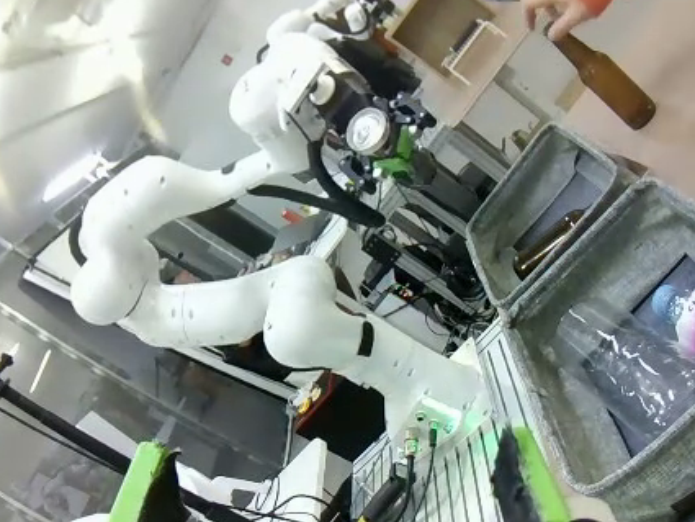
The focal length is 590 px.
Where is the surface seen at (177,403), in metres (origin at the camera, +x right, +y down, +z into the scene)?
(-1.132, 0.945, 3.781)

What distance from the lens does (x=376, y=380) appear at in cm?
102.8

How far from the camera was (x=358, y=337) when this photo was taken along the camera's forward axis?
99.6cm

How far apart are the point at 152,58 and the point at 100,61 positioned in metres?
0.727

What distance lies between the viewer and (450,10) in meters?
2.312

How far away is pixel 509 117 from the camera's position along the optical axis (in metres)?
2.949

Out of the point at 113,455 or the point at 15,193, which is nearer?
the point at 113,455

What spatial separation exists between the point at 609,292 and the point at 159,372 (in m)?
3.694

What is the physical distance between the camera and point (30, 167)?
3599mm

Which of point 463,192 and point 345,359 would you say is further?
point 463,192

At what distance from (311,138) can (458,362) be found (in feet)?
1.667

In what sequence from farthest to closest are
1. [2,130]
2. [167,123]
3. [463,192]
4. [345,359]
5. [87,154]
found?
[167,123], [87,154], [2,130], [463,192], [345,359]

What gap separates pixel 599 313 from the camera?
597 mm

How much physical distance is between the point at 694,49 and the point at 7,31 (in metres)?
3.099

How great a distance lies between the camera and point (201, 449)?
3.640 meters

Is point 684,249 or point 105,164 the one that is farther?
point 105,164

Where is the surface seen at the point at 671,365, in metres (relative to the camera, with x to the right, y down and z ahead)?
(0.300, 0.093, 0.488)

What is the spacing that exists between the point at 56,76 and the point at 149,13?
3.135ft

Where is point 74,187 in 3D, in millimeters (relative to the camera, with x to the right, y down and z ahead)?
(-2153, -603, 4355)

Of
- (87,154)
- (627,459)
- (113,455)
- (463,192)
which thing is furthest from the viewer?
(87,154)

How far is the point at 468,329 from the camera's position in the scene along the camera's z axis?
2.560 m

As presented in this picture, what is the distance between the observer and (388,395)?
1.047 metres

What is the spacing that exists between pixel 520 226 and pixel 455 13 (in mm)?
1728
